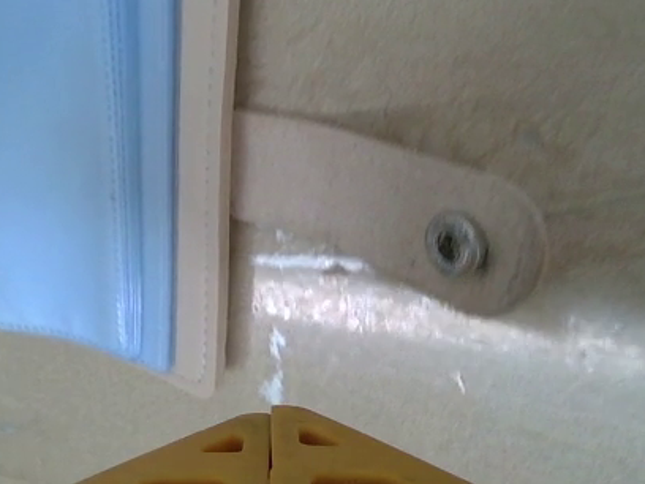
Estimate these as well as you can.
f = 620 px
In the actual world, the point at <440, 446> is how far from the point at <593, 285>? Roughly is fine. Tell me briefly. The distance from the point at <440, 446> to the point at <593, 285> is 2 inches.
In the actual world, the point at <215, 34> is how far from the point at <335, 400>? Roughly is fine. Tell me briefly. The distance from the point at <215, 34> to the point at <335, 400> is 3 inches.
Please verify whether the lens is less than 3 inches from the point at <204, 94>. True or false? false
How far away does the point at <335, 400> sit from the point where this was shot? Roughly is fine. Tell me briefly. The estimated depth of the point at <335, 400> from the camera is 5 inches.
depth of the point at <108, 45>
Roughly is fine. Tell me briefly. The camera sees the point at <108, 45> at a depth of 5 inches.
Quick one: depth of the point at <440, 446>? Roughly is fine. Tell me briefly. The point at <440, 446> has a depth from the camera of 5 inches.
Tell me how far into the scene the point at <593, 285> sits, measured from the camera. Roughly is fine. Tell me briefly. From the lens, the point at <593, 285> is about 4 inches away.
